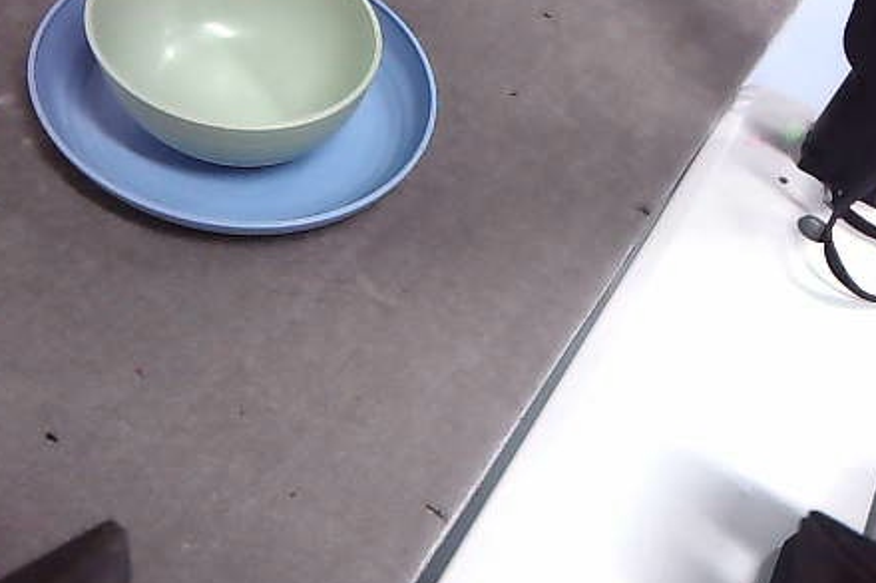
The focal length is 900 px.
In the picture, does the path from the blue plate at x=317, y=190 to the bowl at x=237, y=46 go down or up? up
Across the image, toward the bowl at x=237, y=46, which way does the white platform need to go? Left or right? left
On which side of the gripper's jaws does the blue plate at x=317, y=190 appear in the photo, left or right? left
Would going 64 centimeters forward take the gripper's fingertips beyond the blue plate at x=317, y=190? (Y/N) Y.
